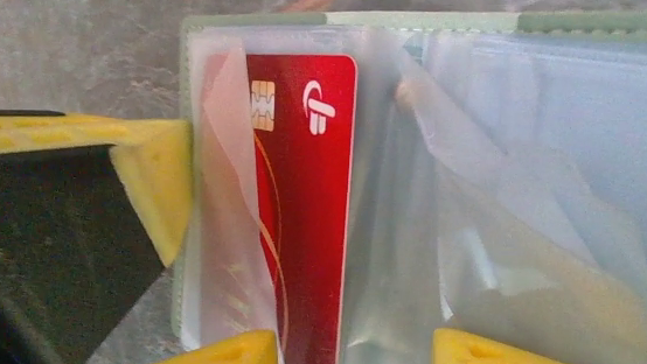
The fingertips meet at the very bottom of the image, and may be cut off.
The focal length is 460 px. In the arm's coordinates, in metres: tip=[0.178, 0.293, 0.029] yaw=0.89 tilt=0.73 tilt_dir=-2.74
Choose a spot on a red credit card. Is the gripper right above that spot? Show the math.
Red credit card: at (308, 231)
Where the gripper would land: (392, 327)
Gap right in the image ≈ -0.018 m
Gap up in the image ≈ 0.021 m
Image right, in the arm's axes = (cos(yaw), sin(yaw)) = (cos(0.89), sin(0.89)) = (0.629, 0.777)
Image up, in the arm's axes = (-sin(yaw), cos(yaw)) = (-0.777, 0.629)
Move = gap right * image right + gap up * image up = -0.018 * (0.629, 0.777) + 0.021 * (-0.777, 0.629) = (-0.028, -0.001) m
Goal = tip + move = (0.178, 0.293) + (-0.028, -0.001) = (0.150, 0.292) m
Length of the move = sqrt((-0.028)^2 + (-0.001)^2) = 0.028 m
Lined up (within 0.02 m)? 0.028 >= 0.02, so no
